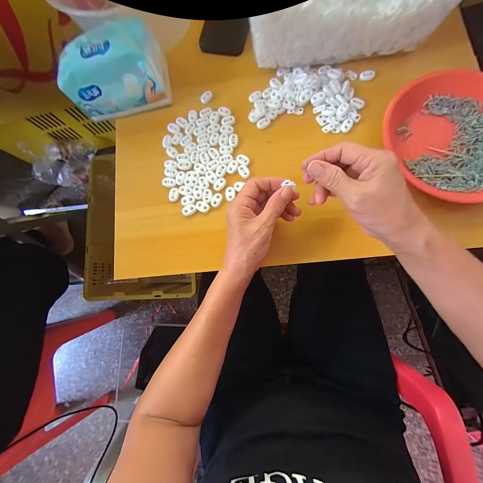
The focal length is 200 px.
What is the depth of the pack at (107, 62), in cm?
32.0
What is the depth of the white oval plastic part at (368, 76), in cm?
33.0
